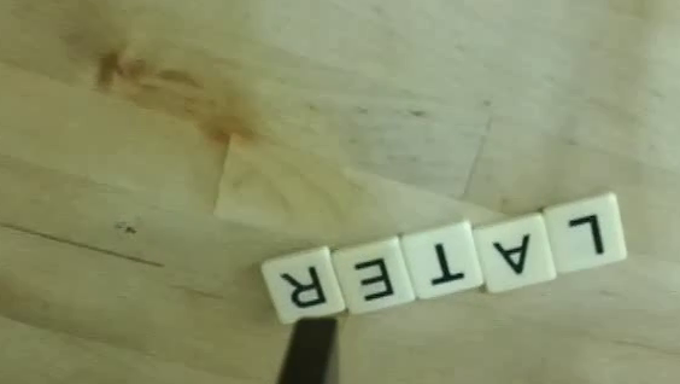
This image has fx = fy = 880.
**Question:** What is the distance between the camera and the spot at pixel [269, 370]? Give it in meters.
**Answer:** About 0.248 m.

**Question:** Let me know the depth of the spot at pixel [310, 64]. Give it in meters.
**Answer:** About 0.218 m.

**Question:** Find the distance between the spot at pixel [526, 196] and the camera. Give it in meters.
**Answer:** About 0.226 m.

